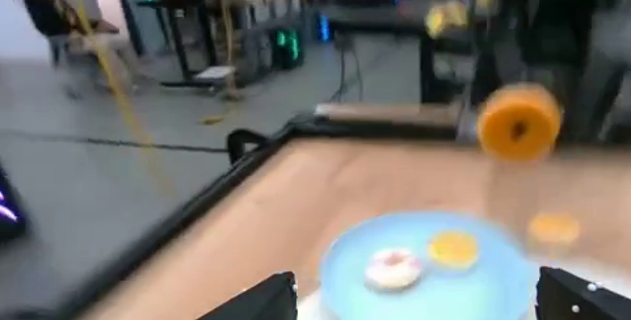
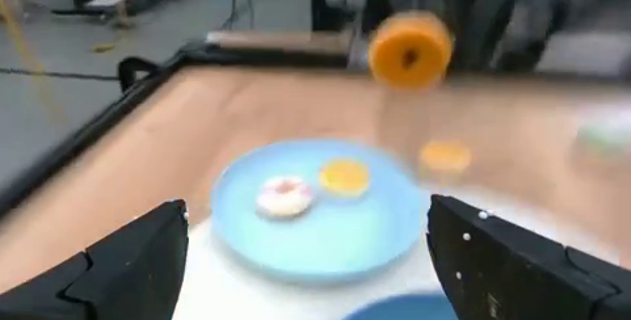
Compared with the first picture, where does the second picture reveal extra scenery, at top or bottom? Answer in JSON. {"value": "bottom"}
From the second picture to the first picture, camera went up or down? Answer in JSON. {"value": "up"}
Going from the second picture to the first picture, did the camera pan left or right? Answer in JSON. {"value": "left"}
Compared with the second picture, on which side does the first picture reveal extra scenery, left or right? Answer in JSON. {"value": "left"}
